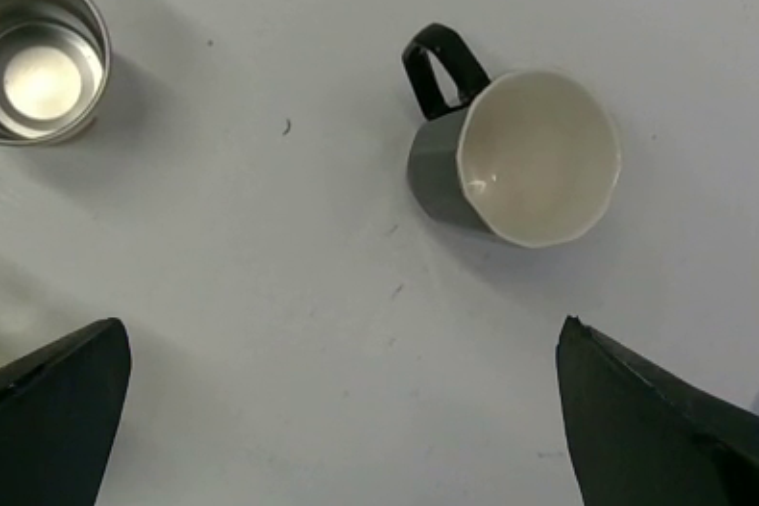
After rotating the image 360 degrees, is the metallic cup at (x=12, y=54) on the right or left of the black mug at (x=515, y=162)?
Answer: Left
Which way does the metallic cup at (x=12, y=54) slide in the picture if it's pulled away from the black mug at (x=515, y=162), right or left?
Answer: Left
